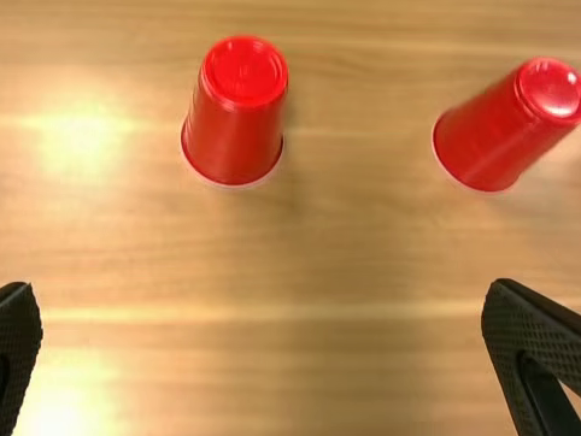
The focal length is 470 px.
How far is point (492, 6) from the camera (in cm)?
55.6
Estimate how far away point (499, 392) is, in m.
0.375
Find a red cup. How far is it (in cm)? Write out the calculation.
Position in the image: (492, 136)
Edge pixels: (451, 173), (569, 66)
Apparent size = sqrt((569 - 451)**2 + (173 - 66)**2) = 159 px
Actual size ~ 13.2 cm
Depth = focal length * actual size / apparent size = 470 * 13.2 / 159 = 39.0 cm
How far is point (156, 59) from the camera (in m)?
0.459
